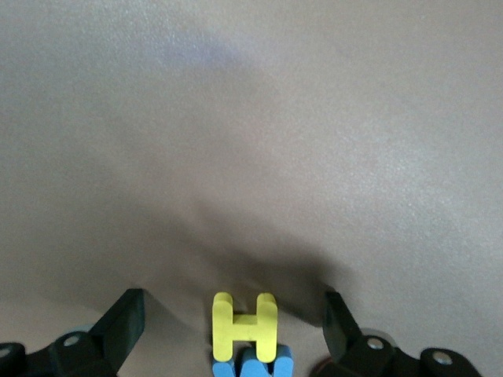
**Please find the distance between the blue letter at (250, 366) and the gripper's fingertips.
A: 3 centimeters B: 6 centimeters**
A

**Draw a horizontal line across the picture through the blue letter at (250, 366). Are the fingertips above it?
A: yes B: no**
A

